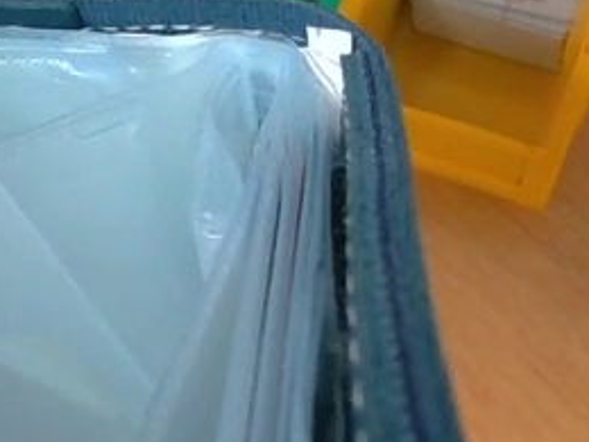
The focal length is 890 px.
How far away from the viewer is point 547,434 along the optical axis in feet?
1.35

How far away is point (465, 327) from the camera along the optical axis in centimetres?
43.9

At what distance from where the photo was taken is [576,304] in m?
0.44

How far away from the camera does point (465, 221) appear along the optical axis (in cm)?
46.5

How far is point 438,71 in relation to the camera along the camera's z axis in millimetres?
500

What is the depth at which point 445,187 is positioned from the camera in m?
0.47
